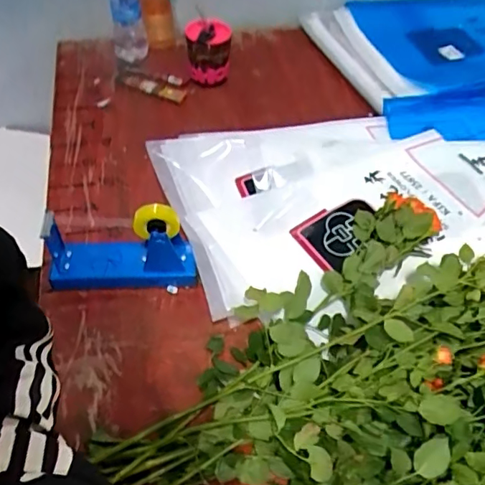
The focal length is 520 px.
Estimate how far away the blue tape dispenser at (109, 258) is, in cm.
70.2
